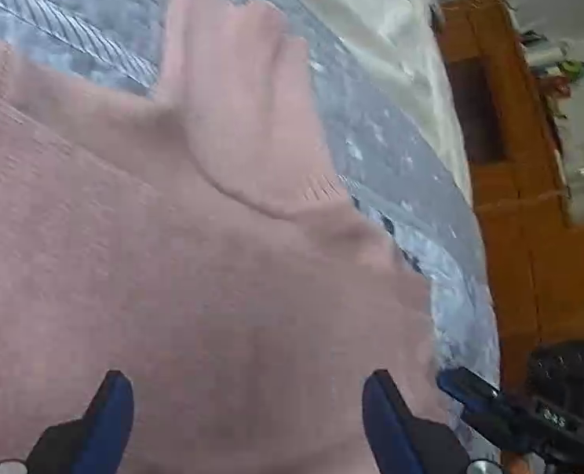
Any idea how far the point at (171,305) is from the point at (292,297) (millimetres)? 102 mm
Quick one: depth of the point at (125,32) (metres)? 0.231 m
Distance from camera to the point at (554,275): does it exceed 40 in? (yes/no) Yes
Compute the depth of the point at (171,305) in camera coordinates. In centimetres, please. 20.1 cm
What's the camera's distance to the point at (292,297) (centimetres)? 28.9 cm
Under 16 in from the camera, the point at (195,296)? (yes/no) Yes
